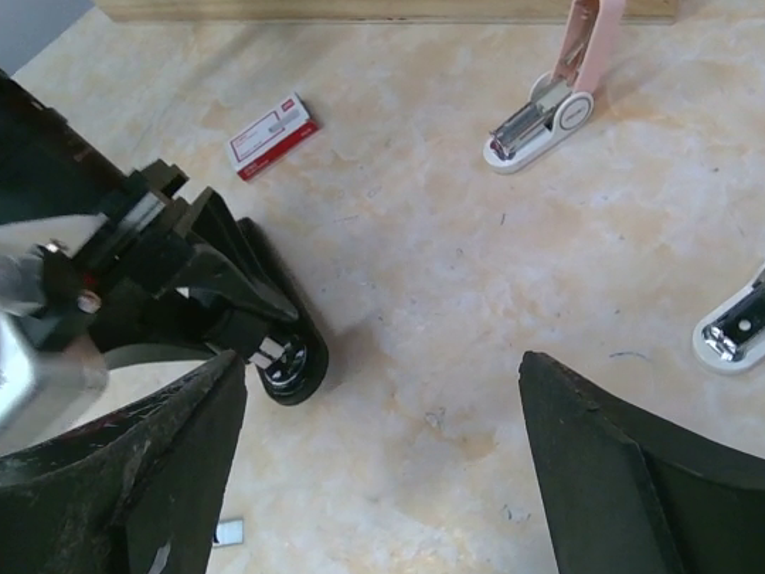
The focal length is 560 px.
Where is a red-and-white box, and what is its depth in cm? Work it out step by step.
Pixel: (289, 124)
Edge pixels: (232, 164), (307, 110)
Size in pixels = √((307 − 232)² + (164 − 110)²) = 92 px
Physical size ≈ 6.8 cm
Distance = focal length × physical size ÷ size in pixels = 560 × 6.8 ÷ 92 = 41.4 cm
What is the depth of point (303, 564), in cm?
28.0
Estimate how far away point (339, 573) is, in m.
0.272
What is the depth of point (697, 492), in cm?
6.5
